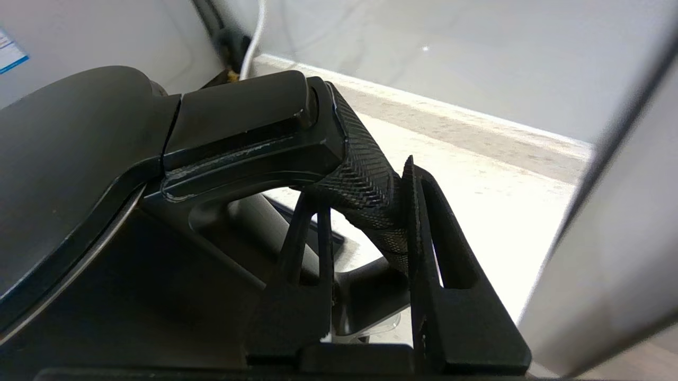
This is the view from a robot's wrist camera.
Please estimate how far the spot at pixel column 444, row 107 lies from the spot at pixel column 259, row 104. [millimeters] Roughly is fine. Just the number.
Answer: 358
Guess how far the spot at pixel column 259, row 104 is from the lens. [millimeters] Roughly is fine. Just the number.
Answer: 90
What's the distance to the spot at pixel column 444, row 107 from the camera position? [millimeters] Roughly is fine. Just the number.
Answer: 408
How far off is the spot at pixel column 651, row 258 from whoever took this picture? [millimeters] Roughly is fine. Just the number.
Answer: 397
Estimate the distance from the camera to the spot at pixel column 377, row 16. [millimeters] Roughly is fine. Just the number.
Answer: 378
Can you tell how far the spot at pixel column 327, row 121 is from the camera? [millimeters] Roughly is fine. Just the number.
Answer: 90
